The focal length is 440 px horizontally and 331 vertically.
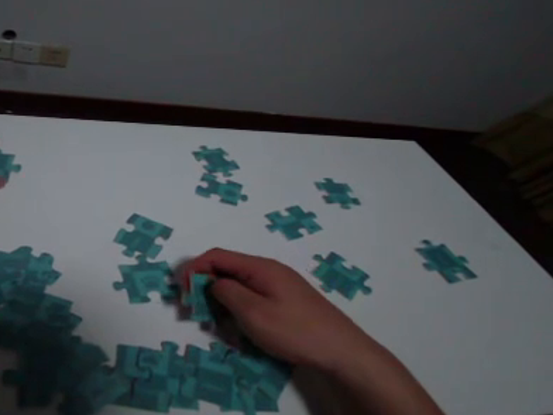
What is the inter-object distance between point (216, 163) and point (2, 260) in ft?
0.98

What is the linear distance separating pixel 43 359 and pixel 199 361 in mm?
124

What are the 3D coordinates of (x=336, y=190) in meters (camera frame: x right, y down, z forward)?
(0.070, -0.031, 0.619)

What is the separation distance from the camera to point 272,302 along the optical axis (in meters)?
0.34

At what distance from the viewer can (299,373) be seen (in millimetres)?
407

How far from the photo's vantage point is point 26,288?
33.4 centimetres

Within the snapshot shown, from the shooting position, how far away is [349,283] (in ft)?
1.68

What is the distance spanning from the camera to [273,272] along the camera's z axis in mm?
367

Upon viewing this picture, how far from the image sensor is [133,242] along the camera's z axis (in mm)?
420

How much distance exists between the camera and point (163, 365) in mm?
357

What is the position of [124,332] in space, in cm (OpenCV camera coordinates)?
(-12.2, 13.6, 35.8)

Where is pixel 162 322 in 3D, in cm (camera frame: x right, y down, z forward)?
(-9.6, 13.0, 38.3)

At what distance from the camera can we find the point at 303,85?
180.5cm

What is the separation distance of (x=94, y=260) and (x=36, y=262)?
0.05 m

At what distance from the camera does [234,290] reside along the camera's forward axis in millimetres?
353
